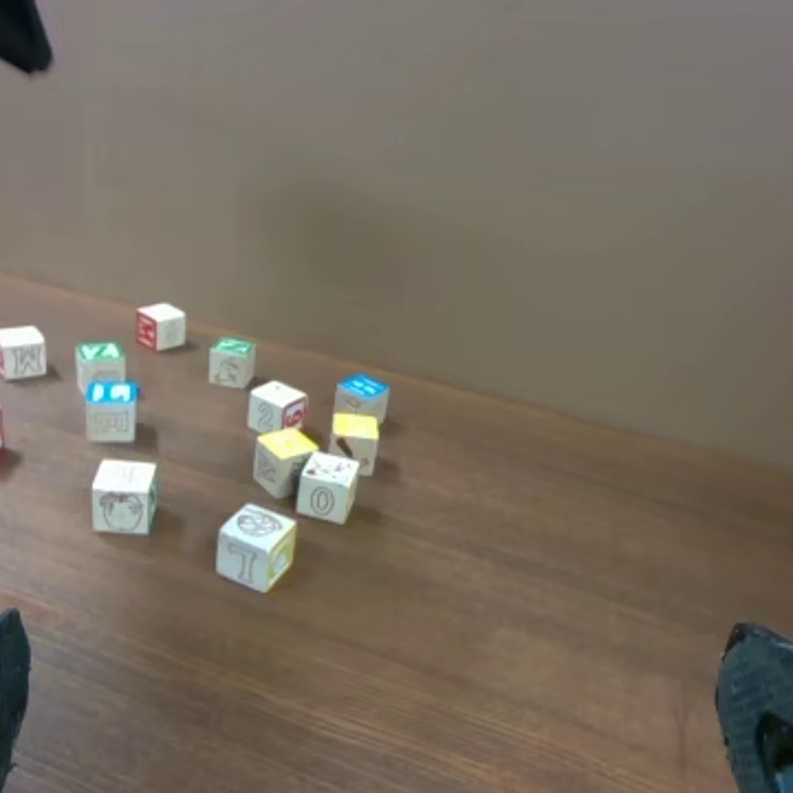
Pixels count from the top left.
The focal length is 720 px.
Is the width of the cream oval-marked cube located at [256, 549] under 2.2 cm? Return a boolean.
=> false
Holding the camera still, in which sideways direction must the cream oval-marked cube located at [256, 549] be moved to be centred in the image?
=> right
